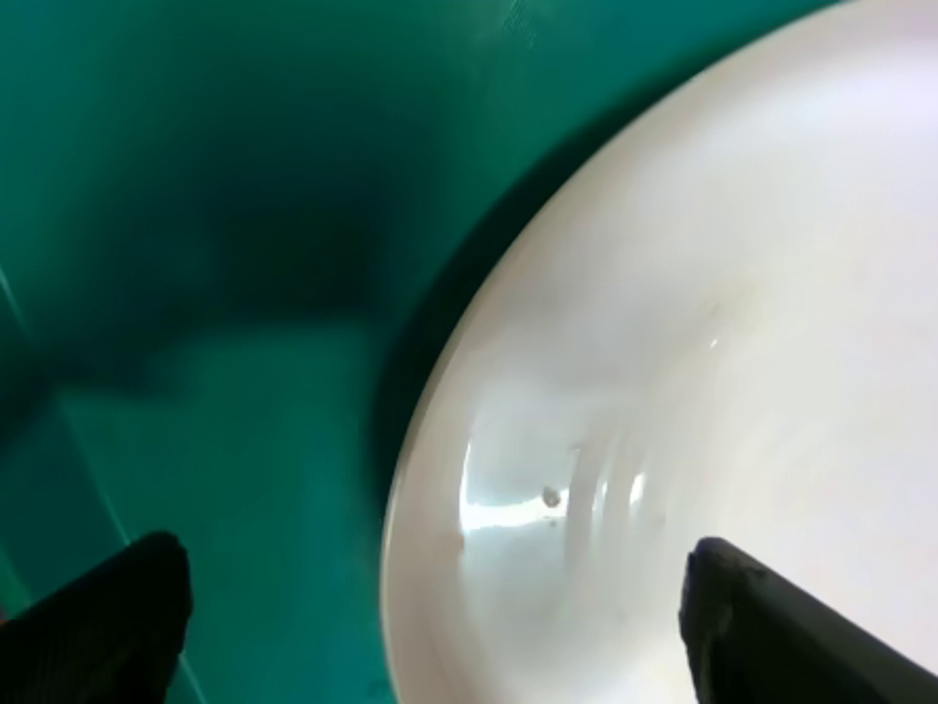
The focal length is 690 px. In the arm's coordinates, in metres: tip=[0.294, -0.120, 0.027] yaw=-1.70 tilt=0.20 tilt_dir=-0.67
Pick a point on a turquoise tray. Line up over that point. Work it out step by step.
Turquoise tray: pixel (161, 169)
Spot straight below the gripper: (415, 465)
Offset right in the image ≈ -0.040 m
Offset up in the image ≈ 0.052 m
Image right, in the arm's axes = (cos(yaw), sin(yaw)) = (cos(-1.70), sin(-1.70)) = (-0.129, -0.992)
Image up, in the arm's axes = (-sin(yaw), cos(yaw)) = (0.992, -0.129)
Move = offset right · image right + offset up · image up = -0.040 · (-0.129, -0.992) + 0.052 · (0.992, -0.129) = (0.057, 0.033) m
Goal = tip + move = (0.294, -0.120) + (0.057, 0.033) = (0.351, -0.087) m
Length of the move = √(0.057² + 0.033²) = 0.066 m
Lined up before moving (within 0.02 m)? 0.066 ≥ 0.02, so no
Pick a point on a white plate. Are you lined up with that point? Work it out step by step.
White plate: pixel (783, 331)
Spot straight below the gripper: (415, 465)
Offset right in the image ≈ 0.067 m
Offset up in the image ≈ 0.024 m
Image right, in the arm's axes = (cos(yaw), sin(yaw)) = (cos(-1.70), sin(-1.70)) = (-0.129, -0.992)
Image up, in the arm's axes = (-sin(yaw), cos(yaw)) = (0.992, -0.129)
Move = offset right · image right + offset up · image up = 0.067 · (-0.129, -0.992) + 0.024 · (0.992, -0.129) = (0.015, -0.070) m
Goal = tip + move = (0.294, -0.120) + (0.015, -0.070) = (0.309, -0.190) m
Length of the move = √(0.015² + (-0.070)²) = 0.072 m
Lined up (within 0.02 m)? 0.072 ≥ 0.02, so no
